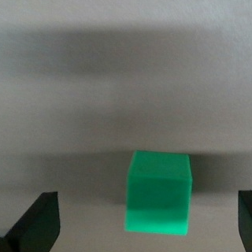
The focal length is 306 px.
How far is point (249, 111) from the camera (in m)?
0.19
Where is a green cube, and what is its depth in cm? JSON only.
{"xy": [158, 200], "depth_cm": 16.3}
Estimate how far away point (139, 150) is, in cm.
19.1
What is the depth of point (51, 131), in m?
0.19
